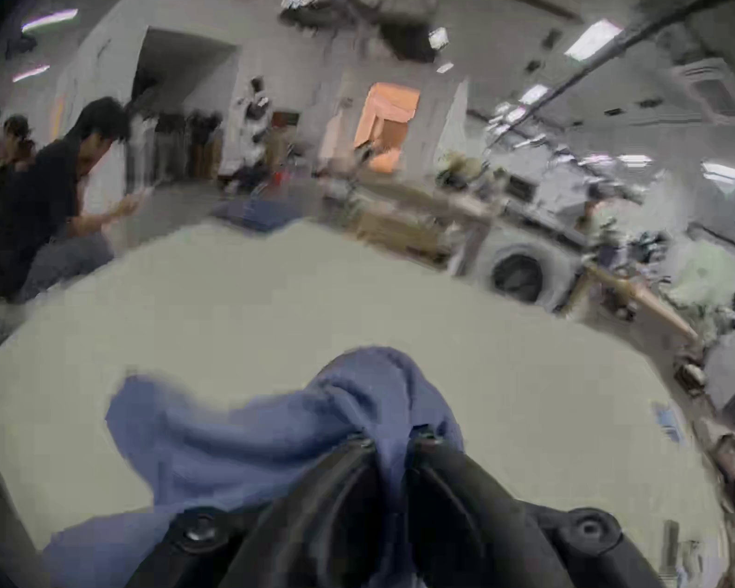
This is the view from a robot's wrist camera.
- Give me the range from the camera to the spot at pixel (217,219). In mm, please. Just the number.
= 807
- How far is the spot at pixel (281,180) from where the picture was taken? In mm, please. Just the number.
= 3987
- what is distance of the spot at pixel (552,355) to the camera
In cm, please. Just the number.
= 62.6
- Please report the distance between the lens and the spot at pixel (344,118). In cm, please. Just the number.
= 535.3
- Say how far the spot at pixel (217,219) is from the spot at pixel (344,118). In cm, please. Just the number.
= 596.4
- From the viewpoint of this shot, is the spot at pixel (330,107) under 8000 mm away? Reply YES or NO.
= YES
